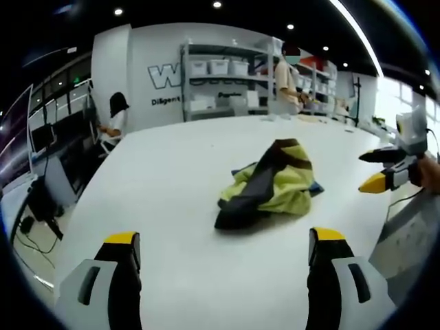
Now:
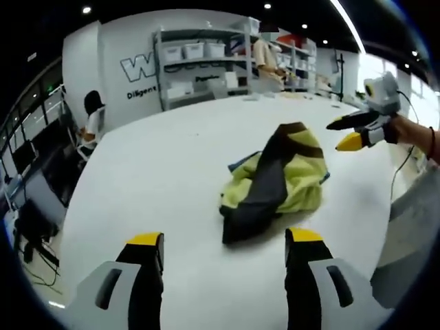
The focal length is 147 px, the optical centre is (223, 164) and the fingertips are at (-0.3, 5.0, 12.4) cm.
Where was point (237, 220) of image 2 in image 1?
[226, 210]
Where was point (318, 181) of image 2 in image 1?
[305, 189]
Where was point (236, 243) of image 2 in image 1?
[226, 230]
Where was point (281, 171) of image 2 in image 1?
[271, 176]
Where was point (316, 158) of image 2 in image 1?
[305, 169]
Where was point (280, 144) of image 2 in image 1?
[274, 156]
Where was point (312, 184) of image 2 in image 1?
[297, 191]
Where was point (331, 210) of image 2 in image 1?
[318, 218]
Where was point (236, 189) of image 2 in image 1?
[234, 189]
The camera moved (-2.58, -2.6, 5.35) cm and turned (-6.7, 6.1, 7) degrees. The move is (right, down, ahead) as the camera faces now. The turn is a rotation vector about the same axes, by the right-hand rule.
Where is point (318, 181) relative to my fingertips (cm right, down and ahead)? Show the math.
Same point in image 1: (305, 189)
Lens distortion: too large to triangulate
Estimated depth ≈ 18.3 cm
Right of the camera ≈ 14.2 cm
Down from the camera ≈ 2.4 cm
Offset = (right, down, depth) − fingertips = (14.2, 2.4, 18.3) − (-0.3, 5.0, 12.4) = (14.5, -2.6, 5.9) cm
Would the fingertips close on that exact spot? no
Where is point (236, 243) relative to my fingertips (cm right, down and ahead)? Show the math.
Same point in image 1: (226, 230)
Lens distortion: large, but it has little effect on this depth
Corrected for the turn = (226, 230) rotated by (6.7, -6.1, -7) degrees = (217, 210)
Disparity in y = 210 − 243 = -33 px
Pixels from centre = 210 − 164 = 46 px
Depth = (focal length × move down − pixels from centre × move ahead) / disparity = (147 × (-2.6) − 46 × 5.35) / (-33) = (-382.2 − 246.1) / (-33) = -628.3 / (-33) = 19.0 cm
Right of the camera ≈ 1.9 cm
Down from the camera ≈ 11.3 cm
Offset = (right, down, depth) − fingertips = (1.9, 11.3, 19.0) − (-0.3, 5.0, 12.4) = (2.2, 6.3, 6.6) cm
Would the fingertips close on that exact spot? no
